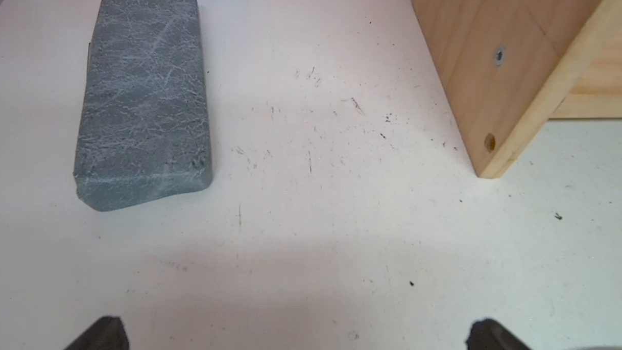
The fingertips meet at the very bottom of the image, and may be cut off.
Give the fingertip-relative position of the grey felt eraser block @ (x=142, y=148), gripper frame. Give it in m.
Left 0.085 m; up 0.006 m; forward 0.096 m.
